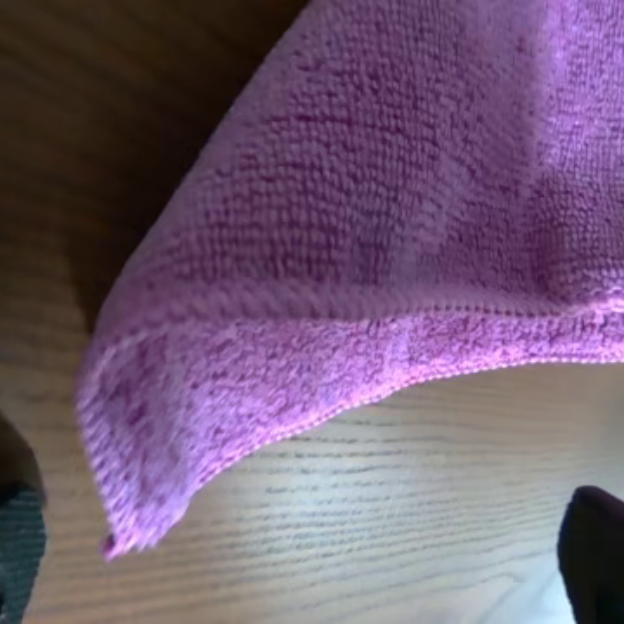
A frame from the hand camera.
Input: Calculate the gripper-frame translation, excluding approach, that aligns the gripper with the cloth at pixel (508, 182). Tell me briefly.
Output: The offset is 4.1 centimetres right and 4.8 centimetres up.
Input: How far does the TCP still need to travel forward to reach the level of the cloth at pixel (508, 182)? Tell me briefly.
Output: Roughly 3.4 centimetres ahead of the tips.
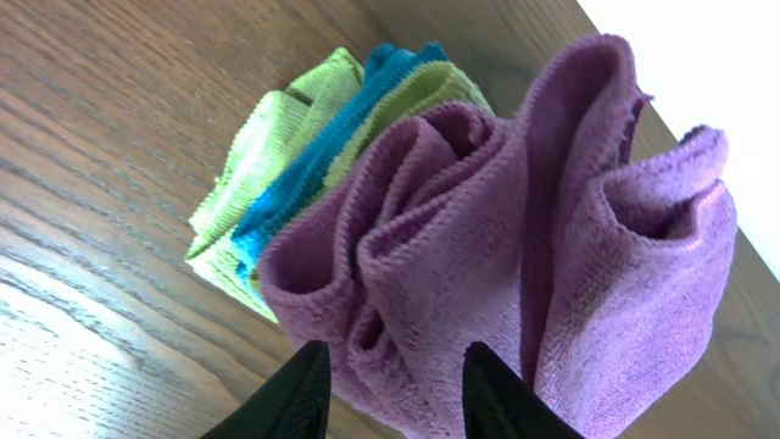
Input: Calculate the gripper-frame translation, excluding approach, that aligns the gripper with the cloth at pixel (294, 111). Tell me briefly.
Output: The offset is 4.3 centimetres left and 3.8 centimetres up.
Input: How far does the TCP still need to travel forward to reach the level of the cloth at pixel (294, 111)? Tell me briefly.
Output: Roughly 10.8 centimetres ahead of the tips.
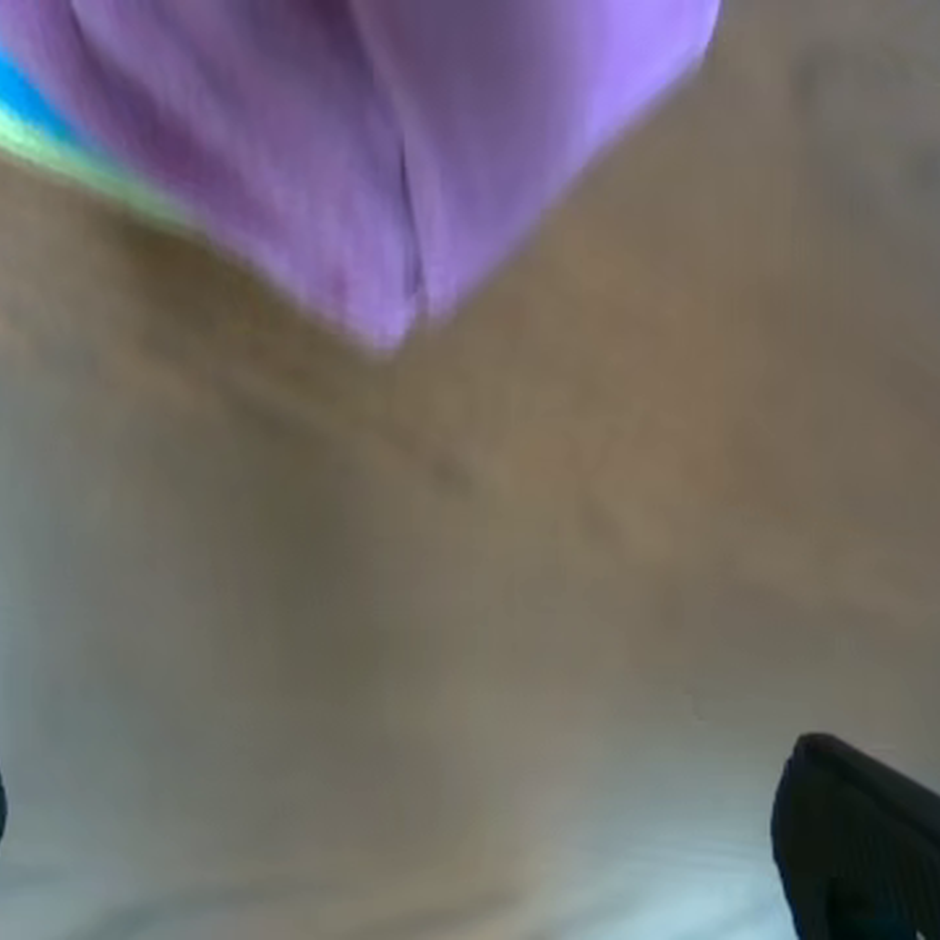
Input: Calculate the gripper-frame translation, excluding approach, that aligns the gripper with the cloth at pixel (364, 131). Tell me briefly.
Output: The offset is 0.4 centimetres left and 5.4 centimetres up.
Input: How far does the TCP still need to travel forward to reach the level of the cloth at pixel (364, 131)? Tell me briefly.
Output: Roughly 17.5 centimetres ahead of the tips.
